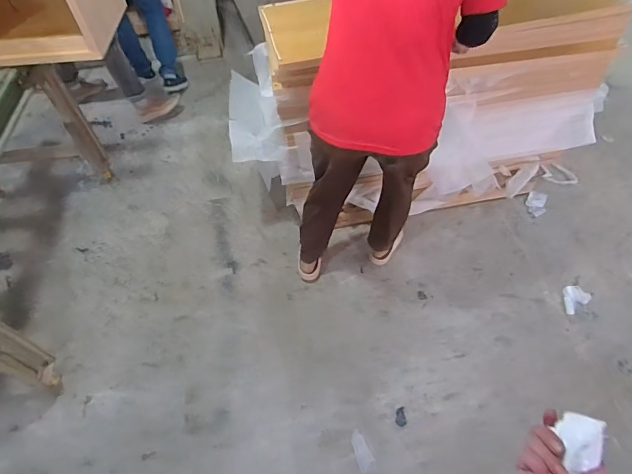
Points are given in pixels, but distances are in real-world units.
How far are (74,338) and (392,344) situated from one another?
1.205m

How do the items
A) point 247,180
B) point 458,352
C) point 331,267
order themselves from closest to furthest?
point 458,352
point 331,267
point 247,180

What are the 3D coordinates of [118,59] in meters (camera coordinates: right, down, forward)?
(-1.033, -0.927, 2.142)

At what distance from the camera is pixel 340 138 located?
3.450ft

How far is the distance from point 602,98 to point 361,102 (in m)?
1.176

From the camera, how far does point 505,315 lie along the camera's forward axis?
1594 millimetres

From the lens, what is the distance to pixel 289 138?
1.477 meters

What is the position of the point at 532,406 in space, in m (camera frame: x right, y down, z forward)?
(0.706, 0.551, 1.352)

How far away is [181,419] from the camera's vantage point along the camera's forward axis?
1.345 m

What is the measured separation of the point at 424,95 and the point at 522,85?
101.6 cm

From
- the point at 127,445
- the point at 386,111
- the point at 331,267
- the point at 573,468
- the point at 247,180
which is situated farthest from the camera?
the point at 247,180

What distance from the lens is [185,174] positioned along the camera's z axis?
2096 mm

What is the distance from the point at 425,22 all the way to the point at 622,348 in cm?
133.7

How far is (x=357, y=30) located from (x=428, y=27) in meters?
0.156

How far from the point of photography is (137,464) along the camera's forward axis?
1.267 metres

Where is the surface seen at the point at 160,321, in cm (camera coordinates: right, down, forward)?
(-60.2, 32.8, 158.6)

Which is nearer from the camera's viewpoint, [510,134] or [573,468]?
[573,468]

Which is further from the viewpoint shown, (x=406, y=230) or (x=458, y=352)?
(x=406, y=230)

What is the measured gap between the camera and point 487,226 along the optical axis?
1837mm

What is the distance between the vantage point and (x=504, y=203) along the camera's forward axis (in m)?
1.946

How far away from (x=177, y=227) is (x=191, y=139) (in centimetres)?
63.8

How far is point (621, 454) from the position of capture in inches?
53.36

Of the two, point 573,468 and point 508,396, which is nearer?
point 573,468
